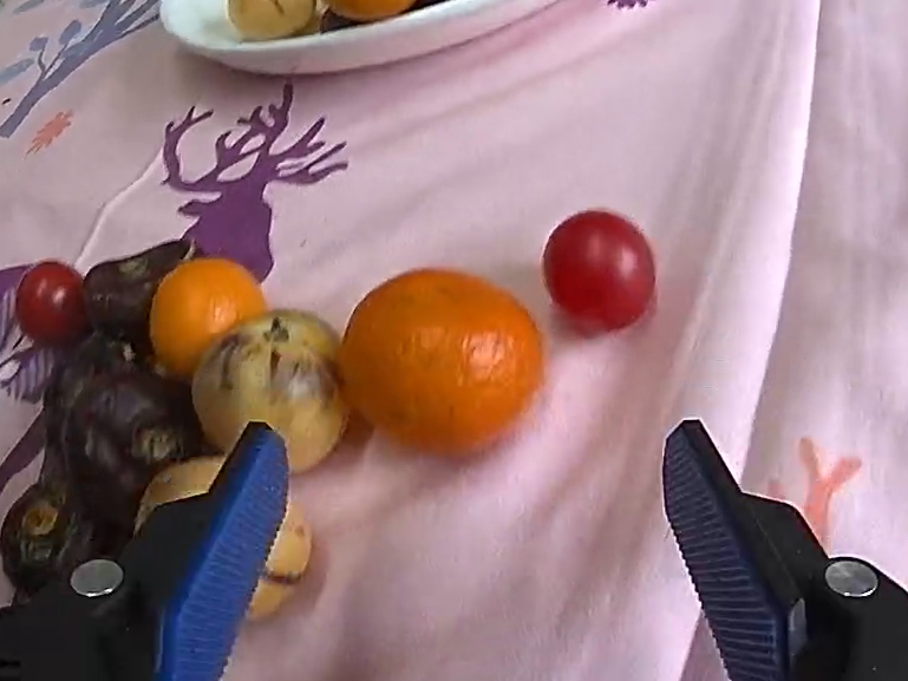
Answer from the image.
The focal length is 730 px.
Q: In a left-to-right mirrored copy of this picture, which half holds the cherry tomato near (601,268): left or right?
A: left
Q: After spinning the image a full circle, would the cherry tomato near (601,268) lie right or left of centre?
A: right
